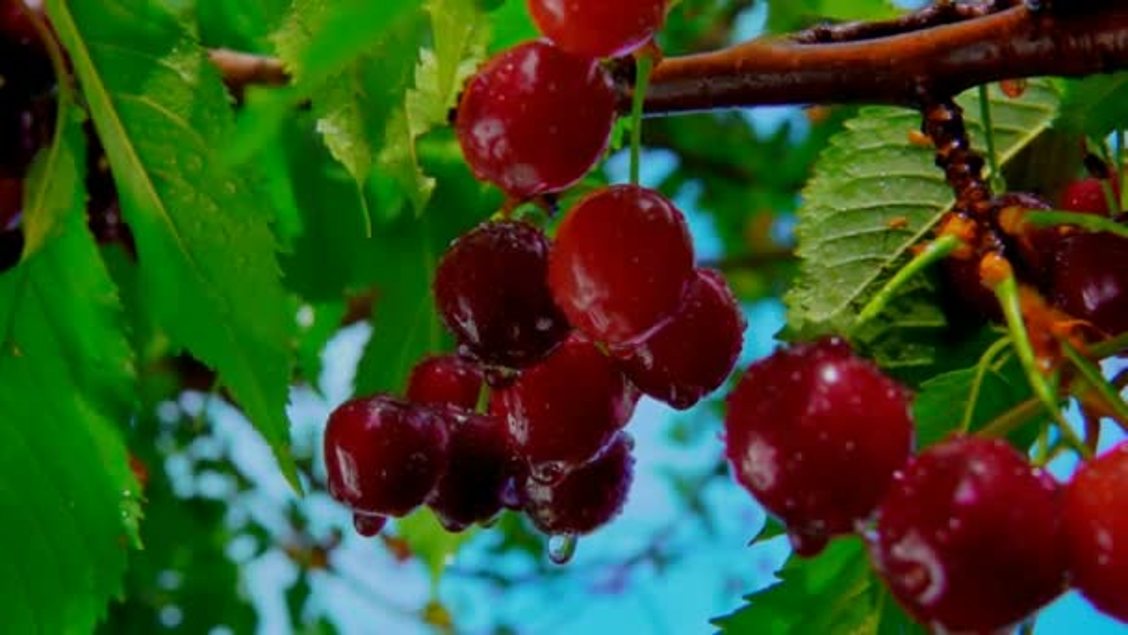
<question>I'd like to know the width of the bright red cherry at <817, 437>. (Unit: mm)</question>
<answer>About 21 millimetres.</answer>
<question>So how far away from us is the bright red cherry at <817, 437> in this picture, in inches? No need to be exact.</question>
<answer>About 9 inches.</answer>
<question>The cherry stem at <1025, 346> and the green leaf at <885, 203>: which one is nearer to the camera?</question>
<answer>The cherry stem.</answer>
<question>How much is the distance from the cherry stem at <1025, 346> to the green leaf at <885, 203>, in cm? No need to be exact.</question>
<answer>About 11 centimetres.</answer>
